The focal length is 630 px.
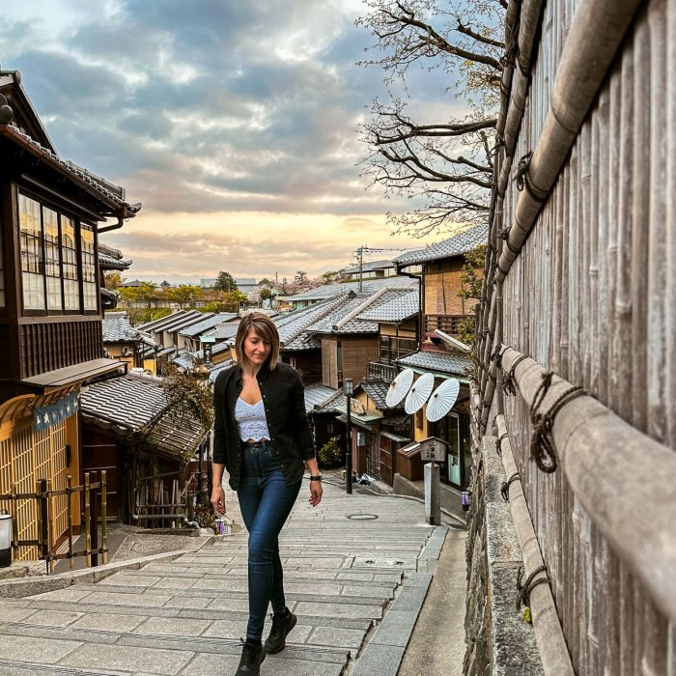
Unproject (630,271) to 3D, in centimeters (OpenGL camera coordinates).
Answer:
(61, 14, -131)

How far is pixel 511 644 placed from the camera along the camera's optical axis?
2.28 m

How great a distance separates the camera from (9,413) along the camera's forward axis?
8.22 metres

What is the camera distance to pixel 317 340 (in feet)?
118

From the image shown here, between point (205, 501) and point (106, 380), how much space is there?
4986mm

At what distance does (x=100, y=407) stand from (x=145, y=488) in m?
1.94

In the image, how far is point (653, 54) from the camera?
113cm

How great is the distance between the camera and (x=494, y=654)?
221cm

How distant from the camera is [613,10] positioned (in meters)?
1.23

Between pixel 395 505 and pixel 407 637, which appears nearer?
pixel 407 637

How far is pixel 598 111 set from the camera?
1.59 metres

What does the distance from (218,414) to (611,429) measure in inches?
123

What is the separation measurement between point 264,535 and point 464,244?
17509 mm

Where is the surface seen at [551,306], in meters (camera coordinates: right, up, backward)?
(0.84, 0.12, -2.47)

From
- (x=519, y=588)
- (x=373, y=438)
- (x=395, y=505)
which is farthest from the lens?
(x=373, y=438)

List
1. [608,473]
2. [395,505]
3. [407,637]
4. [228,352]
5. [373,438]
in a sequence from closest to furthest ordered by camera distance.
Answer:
[608,473] < [407,637] < [395,505] < [373,438] < [228,352]

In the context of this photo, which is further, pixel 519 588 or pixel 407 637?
pixel 407 637

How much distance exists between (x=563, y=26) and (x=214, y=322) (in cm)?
6148

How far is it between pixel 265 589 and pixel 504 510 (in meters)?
1.57

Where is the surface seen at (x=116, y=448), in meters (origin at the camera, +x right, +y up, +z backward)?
(-4.47, -2.23, -12.65)

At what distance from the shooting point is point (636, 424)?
125 cm

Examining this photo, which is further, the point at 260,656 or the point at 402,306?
the point at 402,306

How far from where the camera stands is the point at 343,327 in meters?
31.5
